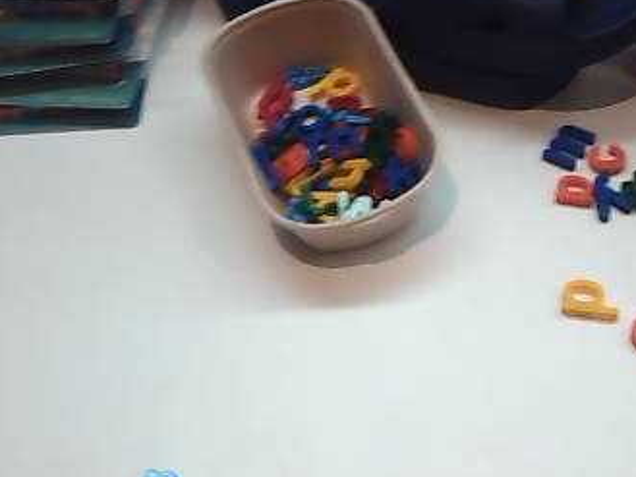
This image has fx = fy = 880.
Question: Give the depth of the spot at pixel (4, 219) relative to the camera.
Answer: 22.9 inches

Question: Give the depth of the spot at pixel (559, 178) relative to the camera.
Answer: 21.6 inches

Question: Give the depth of the spot at pixel (619, 250) relative to the camera.
Answer: 20.1 inches

Question: Give the depth of the spot at pixel (509, 78) relative to the camera.
Answer: 22.8 inches

Question: Give the depth of the spot at pixel (182, 41) relative to the camera.
Answer: 26.7 inches

